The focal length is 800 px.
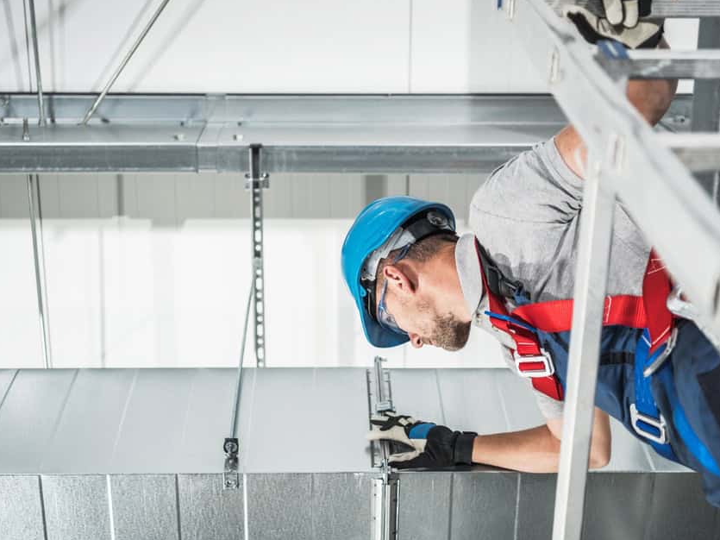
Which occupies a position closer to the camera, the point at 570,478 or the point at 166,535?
the point at 570,478

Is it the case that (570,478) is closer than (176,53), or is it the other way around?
(570,478)

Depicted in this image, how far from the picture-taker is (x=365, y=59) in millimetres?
3688

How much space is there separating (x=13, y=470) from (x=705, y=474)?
1.62 meters

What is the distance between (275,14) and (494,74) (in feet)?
3.43

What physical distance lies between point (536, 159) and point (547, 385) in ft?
1.78

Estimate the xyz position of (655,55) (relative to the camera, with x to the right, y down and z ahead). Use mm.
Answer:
(372, -270, 1010)

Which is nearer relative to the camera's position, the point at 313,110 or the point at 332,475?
the point at 332,475

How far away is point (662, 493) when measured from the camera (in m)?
2.04

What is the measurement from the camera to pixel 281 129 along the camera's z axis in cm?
346

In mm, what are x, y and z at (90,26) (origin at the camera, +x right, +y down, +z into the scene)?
(-1212, -1094, 3596)

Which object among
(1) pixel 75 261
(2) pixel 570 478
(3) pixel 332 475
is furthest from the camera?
(1) pixel 75 261

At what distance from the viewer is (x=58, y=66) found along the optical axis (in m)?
3.66

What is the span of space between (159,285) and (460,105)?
185cm

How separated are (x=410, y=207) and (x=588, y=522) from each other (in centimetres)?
94

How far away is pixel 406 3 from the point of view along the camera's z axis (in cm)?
360

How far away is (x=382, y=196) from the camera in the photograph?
13.8ft

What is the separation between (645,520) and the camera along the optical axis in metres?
2.06

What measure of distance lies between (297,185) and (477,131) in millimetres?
1104

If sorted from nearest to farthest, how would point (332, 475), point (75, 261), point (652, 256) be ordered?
point (652, 256) → point (332, 475) → point (75, 261)

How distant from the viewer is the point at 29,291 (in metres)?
4.33

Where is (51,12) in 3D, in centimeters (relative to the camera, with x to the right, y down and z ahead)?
(-137, -115, 356)

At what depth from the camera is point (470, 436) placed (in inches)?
80.3
